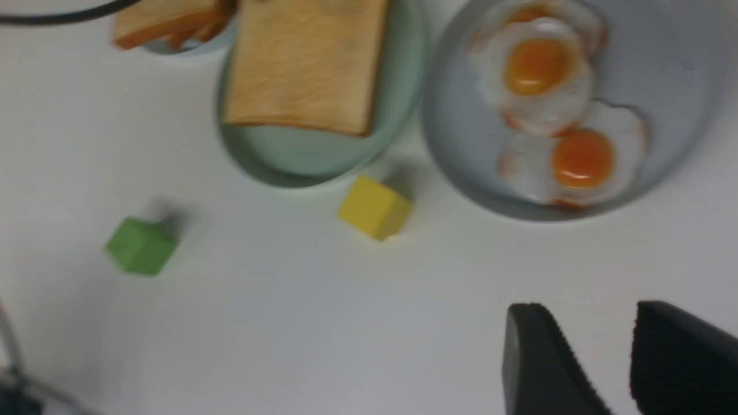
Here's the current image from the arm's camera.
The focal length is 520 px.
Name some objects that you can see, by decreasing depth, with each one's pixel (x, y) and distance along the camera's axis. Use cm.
white bowl: [192, 48], 47.4 cm
light green plate: [279, 157], 42.9 cm
green cube: [138, 246], 42.5 cm
toast bread slice: [305, 64], 39.2 cm
yellow cube: [371, 207], 34.9 cm
fried egg: [537, 73], 33.9 cm
gray plate: [662, 59], 32.9 cm
fried egg: [594, 163], 32.4 cm

